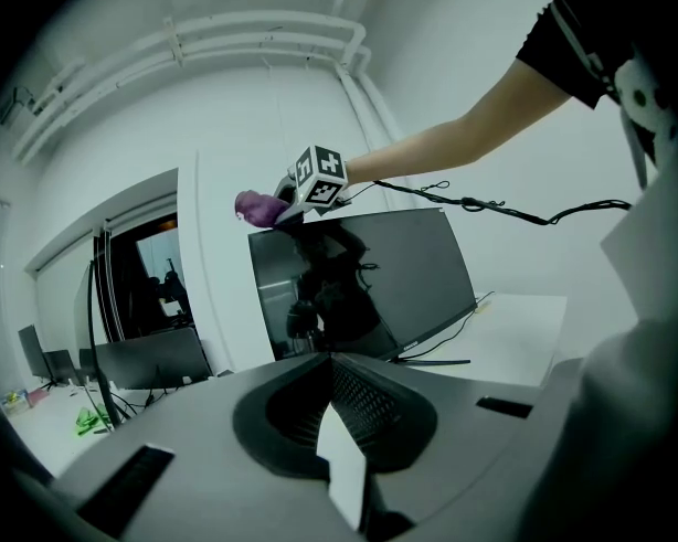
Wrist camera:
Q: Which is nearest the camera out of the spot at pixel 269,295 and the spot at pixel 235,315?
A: the spot at pixel 269,295
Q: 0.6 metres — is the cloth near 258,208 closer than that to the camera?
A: yes
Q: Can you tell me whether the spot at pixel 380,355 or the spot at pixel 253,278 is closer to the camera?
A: the spot at pixel 380,355
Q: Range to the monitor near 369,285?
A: 0.39 metres
